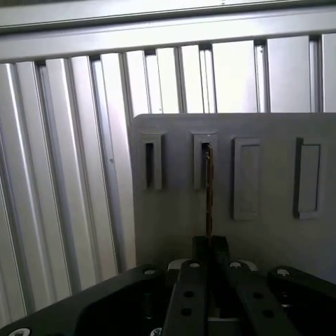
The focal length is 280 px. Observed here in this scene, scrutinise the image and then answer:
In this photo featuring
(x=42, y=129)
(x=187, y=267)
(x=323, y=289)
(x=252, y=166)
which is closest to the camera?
(x=323, y=289)

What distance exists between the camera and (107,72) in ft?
0.66

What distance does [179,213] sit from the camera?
203mm

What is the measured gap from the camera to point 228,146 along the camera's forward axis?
191 mm

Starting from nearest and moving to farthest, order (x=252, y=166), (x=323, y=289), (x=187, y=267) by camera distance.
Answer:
(x=323, y=289), (x=187, y=267), (x=252, y=166)

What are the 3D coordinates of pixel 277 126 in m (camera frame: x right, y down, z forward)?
(0.077, -0.029, 0.189)

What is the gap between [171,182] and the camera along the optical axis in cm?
19.9

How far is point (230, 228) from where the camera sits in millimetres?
202

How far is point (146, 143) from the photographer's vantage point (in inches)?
7.10

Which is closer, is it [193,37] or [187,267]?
[187,267]

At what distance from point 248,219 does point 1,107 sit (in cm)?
19.8

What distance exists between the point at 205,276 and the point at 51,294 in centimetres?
17.5

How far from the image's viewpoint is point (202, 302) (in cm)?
8.6

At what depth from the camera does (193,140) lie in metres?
0.19

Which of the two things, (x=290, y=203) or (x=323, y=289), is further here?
(x=290, y=203)

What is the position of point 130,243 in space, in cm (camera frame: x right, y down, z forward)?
(-2.9, 5.9, 21.8)

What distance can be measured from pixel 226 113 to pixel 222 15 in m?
0.07

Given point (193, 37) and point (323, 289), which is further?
point (193, 37)

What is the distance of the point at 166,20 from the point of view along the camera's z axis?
7.77 inches

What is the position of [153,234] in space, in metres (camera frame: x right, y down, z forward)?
(-0.011, 0.050, 0.207)

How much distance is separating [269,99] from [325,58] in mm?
49

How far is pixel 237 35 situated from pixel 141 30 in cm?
6.8

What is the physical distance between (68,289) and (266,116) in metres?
0.20
